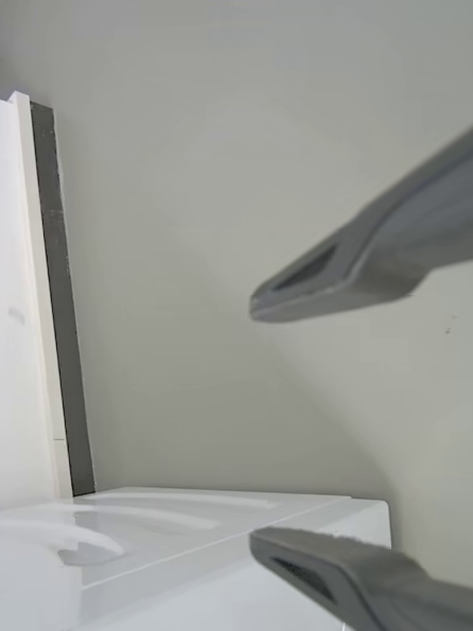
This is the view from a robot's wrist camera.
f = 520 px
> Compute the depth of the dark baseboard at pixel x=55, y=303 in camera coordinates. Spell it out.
nine hundred twenty-seven millimetres
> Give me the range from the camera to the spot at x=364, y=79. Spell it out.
five hundred ninety-five millimetres
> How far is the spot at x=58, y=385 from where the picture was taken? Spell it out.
eight hundred ninety-one millimetres
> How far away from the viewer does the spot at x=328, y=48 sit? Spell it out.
six hundred twenty-seven millimetres
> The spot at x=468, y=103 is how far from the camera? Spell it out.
five hundred eighteen millimetres
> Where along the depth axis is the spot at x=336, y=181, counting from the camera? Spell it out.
six hundred seven millimetres
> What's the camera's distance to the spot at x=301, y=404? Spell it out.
six hundred fifteen millimetres
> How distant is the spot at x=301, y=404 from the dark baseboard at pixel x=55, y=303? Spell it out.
five hundred thirteen millimetres
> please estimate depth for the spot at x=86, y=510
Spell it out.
six hundred thirty-four millimetres
